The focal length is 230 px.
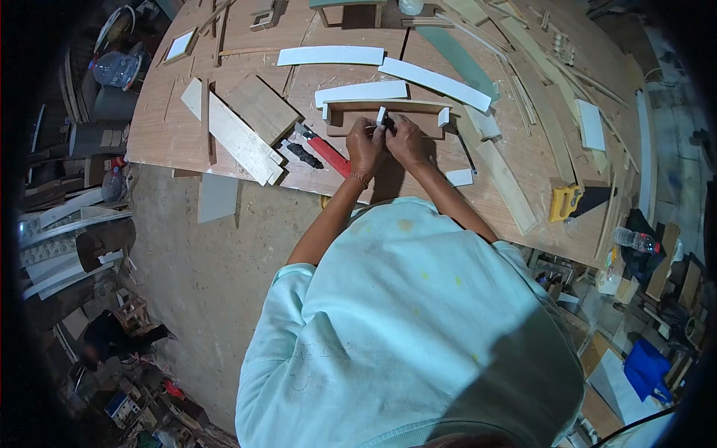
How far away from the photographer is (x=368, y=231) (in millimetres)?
311

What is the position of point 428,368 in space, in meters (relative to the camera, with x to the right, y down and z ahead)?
(0.049, 0.115, 0.166)

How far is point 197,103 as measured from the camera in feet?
1.426

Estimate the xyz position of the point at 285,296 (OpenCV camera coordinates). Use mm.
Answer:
(-108, 82, 268)

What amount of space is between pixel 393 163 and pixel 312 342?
40.2 centimetres

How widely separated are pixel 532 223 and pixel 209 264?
74.25 inches

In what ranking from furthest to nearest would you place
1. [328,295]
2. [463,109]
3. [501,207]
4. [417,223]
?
[501,207]
[463,109]
[417,223]
[328,295]

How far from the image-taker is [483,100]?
39.8cm

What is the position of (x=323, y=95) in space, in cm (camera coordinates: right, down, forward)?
(-10.6, -30.7, 44.3)

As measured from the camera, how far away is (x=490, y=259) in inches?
9.58

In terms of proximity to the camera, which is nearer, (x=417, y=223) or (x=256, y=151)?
(x=417, y=223)

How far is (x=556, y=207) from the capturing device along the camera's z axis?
0.476m

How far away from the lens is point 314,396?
0.144 metres

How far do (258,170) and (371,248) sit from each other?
36.8 cm

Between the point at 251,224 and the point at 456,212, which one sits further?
the point at 251,224

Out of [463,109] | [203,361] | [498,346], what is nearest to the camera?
[498,346]

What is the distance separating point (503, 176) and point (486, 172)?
43 millimetres

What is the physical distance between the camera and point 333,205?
1.236ft

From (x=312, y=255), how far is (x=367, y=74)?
1.384 feet

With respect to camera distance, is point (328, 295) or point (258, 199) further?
point (258, 199)

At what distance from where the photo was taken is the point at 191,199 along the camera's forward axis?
51.14 inches

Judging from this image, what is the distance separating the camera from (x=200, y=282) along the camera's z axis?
1441mm

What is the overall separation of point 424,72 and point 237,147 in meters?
0.476
